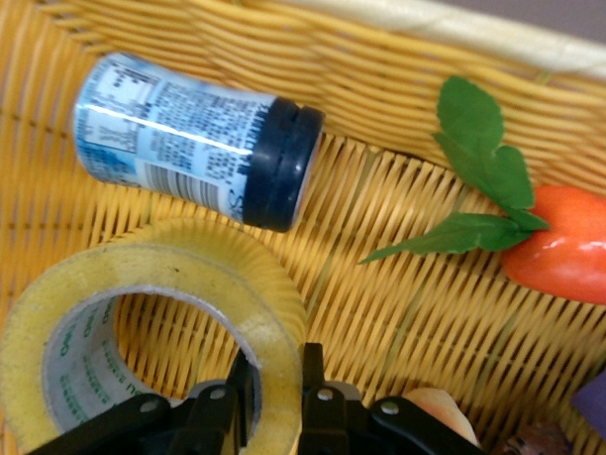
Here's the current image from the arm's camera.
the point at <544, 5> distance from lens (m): 0.154
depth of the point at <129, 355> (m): 0.200
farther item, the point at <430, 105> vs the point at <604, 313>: point at <604, 313>
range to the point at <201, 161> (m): 0.123
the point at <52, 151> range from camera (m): 0.163
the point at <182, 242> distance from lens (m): 0.136
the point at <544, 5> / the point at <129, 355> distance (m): 0.250
